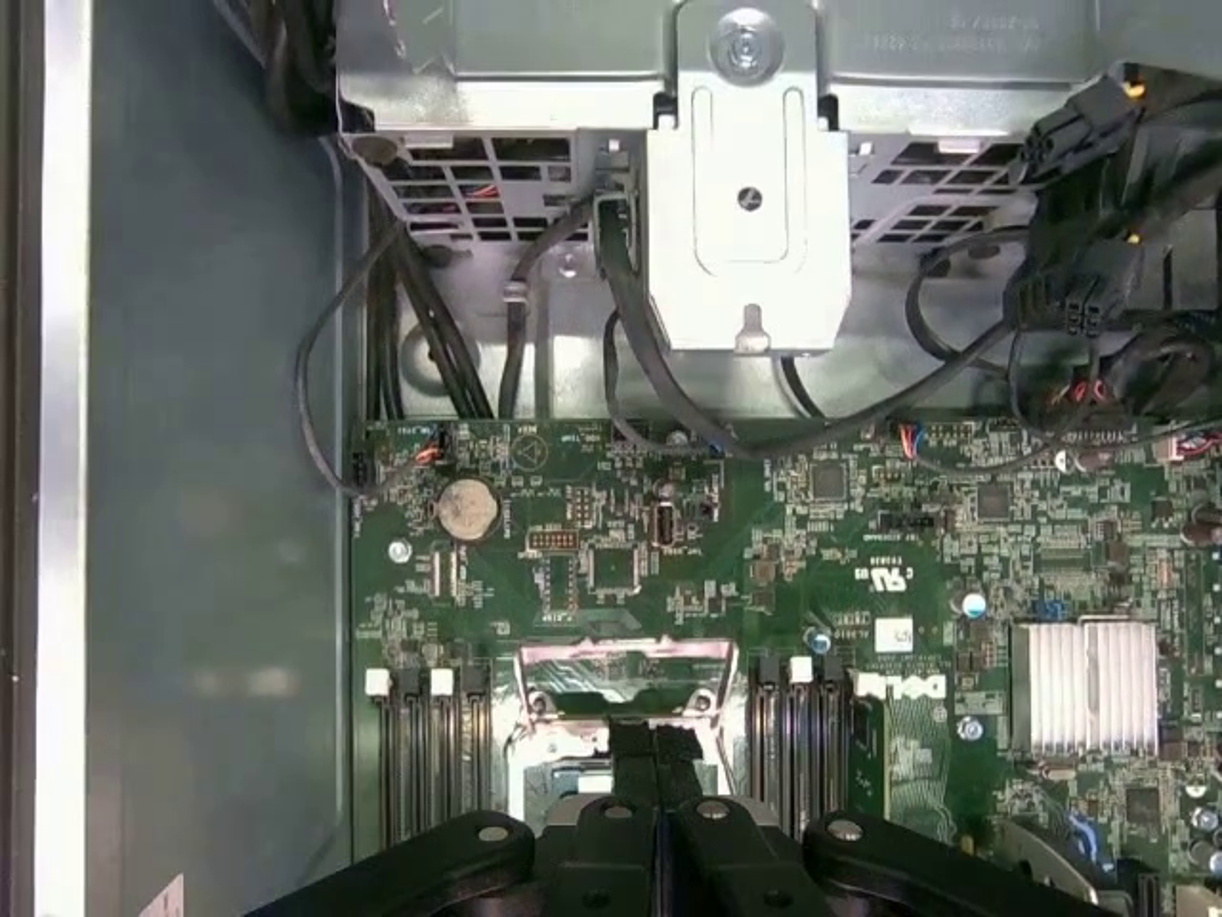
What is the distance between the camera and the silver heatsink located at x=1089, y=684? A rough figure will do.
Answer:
~254 millimeters
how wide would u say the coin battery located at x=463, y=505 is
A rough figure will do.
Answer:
~22 millimeters
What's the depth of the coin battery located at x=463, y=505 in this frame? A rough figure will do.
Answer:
~252 millimeters
